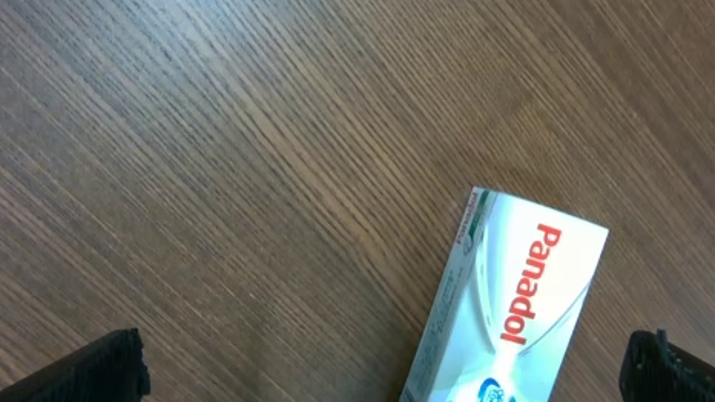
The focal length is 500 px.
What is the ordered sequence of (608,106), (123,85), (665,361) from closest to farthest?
(665,361), (123,85), (608,106)

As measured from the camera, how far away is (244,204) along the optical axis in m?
0.196

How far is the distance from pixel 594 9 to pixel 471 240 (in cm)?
11.3

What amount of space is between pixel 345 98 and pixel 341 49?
19 mm

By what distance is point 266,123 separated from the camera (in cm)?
19.4

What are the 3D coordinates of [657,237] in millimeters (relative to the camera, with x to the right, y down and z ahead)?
(138, 17, 221)

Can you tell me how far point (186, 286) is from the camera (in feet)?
0.647

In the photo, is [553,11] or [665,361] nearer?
[665,361]

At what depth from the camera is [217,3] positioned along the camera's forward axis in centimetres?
18.6

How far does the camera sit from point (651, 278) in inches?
8.77

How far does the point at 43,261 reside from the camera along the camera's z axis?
0.190m

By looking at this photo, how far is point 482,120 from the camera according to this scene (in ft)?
0.670

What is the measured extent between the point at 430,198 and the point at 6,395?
157 mm

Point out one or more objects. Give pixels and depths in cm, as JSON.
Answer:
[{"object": "white Panadol box", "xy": [511, 321], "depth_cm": 19.0}]

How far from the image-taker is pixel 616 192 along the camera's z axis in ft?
0.707

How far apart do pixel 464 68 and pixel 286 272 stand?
0.360 feet

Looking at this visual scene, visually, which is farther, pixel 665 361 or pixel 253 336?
pixel 253 336

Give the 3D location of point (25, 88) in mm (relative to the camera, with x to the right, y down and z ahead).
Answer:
(-118, -40, 182)
